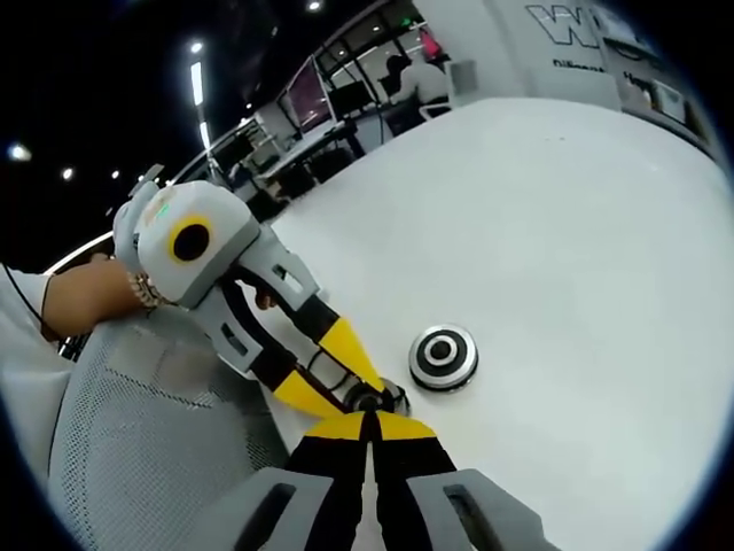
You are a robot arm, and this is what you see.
**Question:** I want the one farther from the camera, the point at (528, 241) or the point at (360, 170).
**Answer:** The point at (360, 170)

**Question:** Tell me the distance from the camera to the point at (358, 292).
**Answer:** 9.2 in

**Question:** Could you check which is nearer to the camera, the point at (223, 290) or the point at (260, 155)?
**Answer:** The point at (223, 290)

**Question:** How far is the point at (572, 294) from me, looking through this camera?
**Answer:** 5.1 in

**Question:** What is the true 3D distance from the point at (260, 155) to the point at (360, 170)?
**Answer:** 163.2 in

**Question:** Report the point-to-point distance between the point at (358, 292) and the point at (223, 290).
**Answer:** 5.0 in

**Question:** What's the depth of the point at (476, 144) in this frame?
**Answer:** 14.5 in

**Question:** So how far is the point at (476, 144) from the point at (528, 241)?
**Answer:** 12.2 in

